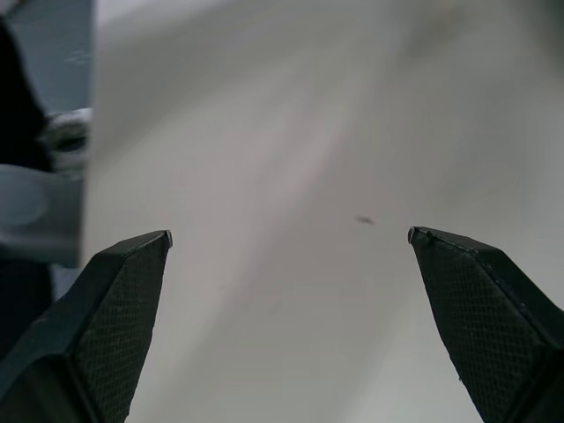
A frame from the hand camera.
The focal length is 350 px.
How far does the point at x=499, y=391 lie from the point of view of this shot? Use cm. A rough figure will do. 6
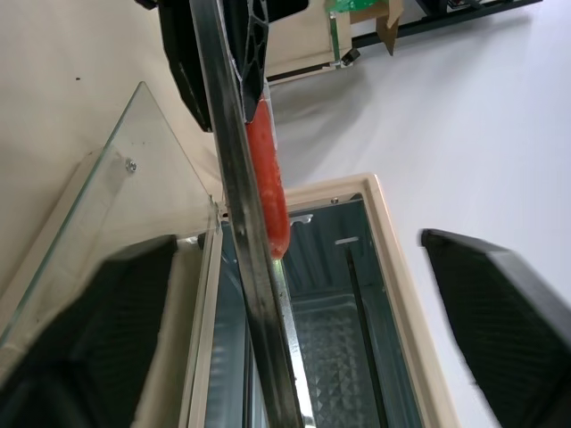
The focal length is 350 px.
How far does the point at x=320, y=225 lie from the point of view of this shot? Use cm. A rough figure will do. 38
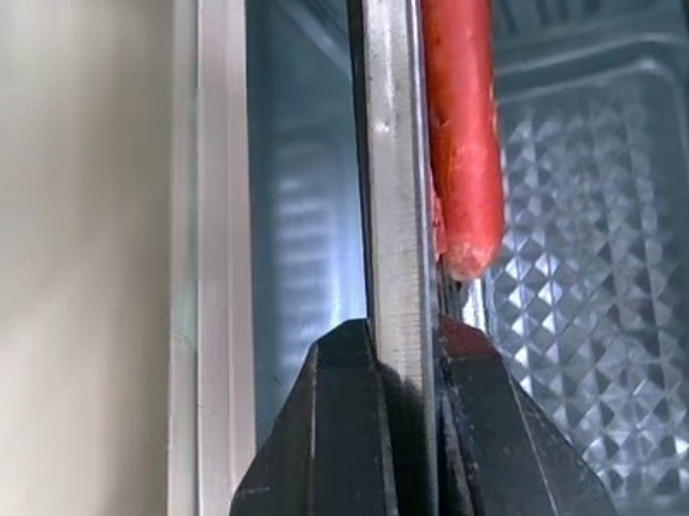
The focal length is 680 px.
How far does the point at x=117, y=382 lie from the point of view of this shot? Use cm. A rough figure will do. 20
